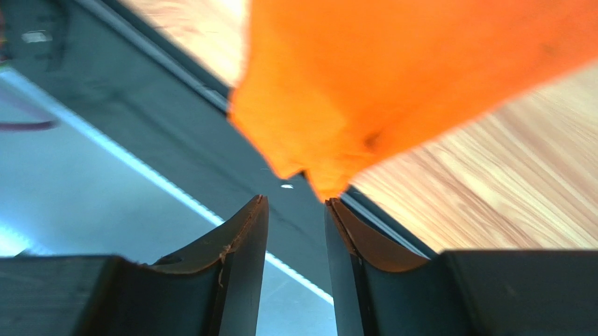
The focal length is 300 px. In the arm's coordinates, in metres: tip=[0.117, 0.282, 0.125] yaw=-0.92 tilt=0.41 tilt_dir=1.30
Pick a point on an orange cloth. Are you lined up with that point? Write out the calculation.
Orange cloth: pixel (372, 73)
Going straight down, the gripper lands at: (331, 116)
Offset right in the picture ≈ 0.028 m
Offset up in the picture ≈ 0.035 m
Picture right, in the arm's axes = (cos(yaw), sin(yaw)) = (cos(-0.92), sin(-0.92)) = (0.606, -0.796)
Picture up, in the arm's axes = (-sin(yaw), cos(yaw)) = (0.796, 0.606)
Move = offset right × picture right + offset up × picture up = 0.028 × (0.606, -0.796) + 0.035 × (0.796, 0.606) = (0.045, -0.001) m
Goal = tip + move = (0.117, 0.282) + (0.045, -0.001) = (0.162, 0.281) m
Distance to move = √(0.045² + (-0.001)²) = 0.045 m
Lined up (within 0.02 m)? 0.045 ≥ 0.02, so no
